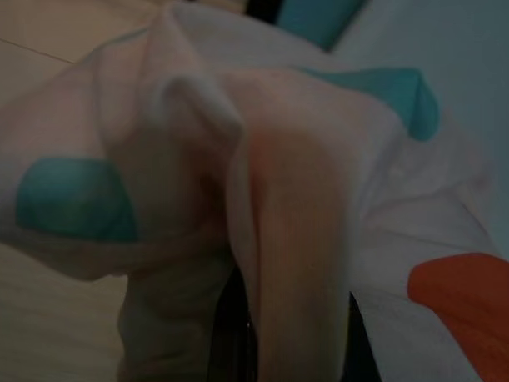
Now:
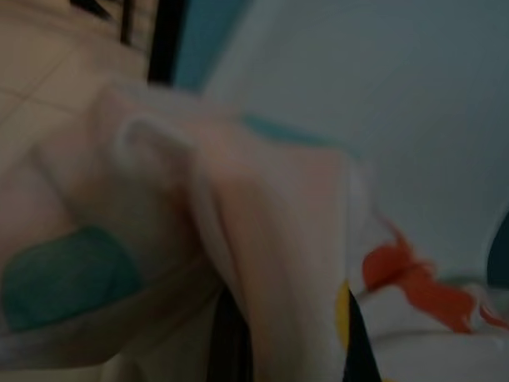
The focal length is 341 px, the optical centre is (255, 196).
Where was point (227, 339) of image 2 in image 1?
on the gripper
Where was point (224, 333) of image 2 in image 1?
on the gripper
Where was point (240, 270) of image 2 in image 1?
on the gripper
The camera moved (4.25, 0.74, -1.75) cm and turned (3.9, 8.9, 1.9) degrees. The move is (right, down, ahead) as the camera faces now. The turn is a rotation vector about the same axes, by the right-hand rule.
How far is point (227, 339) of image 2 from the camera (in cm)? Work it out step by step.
Same point in image 1: it moves with the camera, so can't triangulate
Depth ~ 6.4 cm
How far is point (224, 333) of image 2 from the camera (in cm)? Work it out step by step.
Same point in image 1: it moves with the camera, so can't triangulate
Depth ~ 6.5 cm
